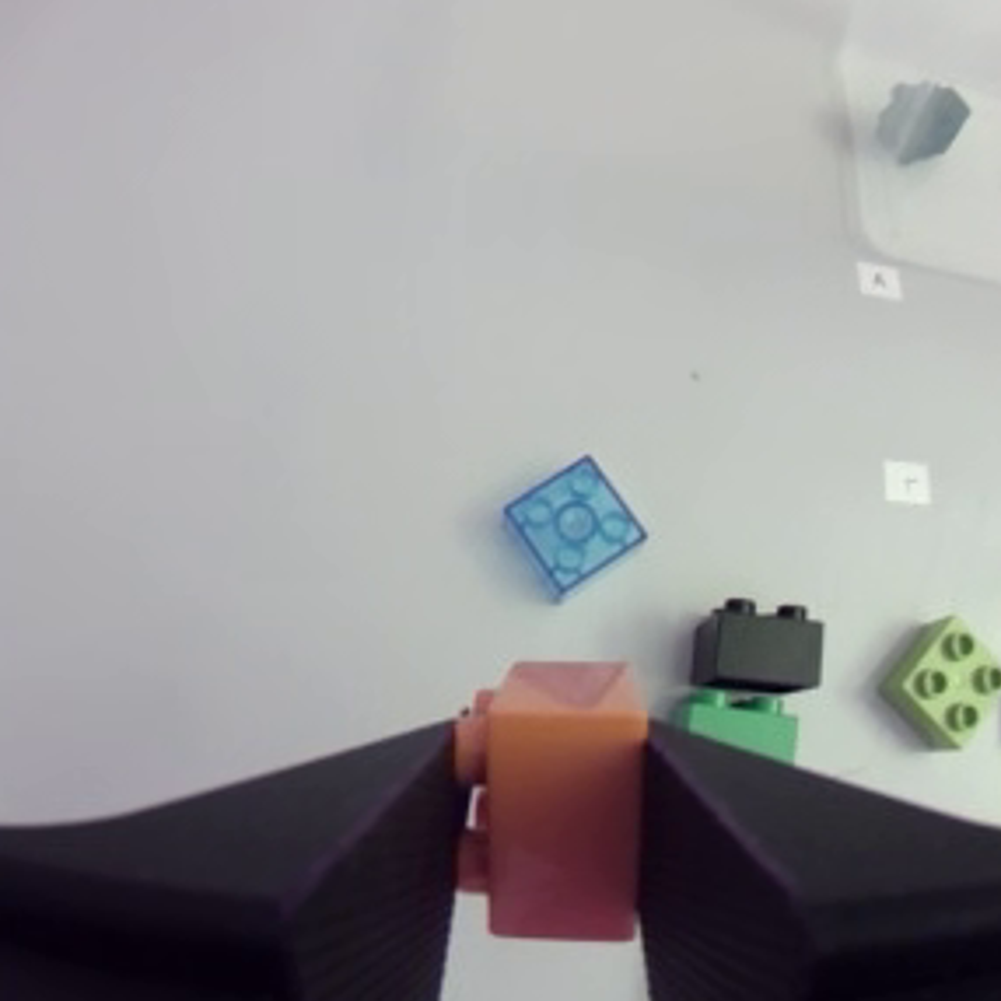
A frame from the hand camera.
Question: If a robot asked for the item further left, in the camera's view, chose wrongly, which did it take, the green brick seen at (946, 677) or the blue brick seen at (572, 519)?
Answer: the green brick

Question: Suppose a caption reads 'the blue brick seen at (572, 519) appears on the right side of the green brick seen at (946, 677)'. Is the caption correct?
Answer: no

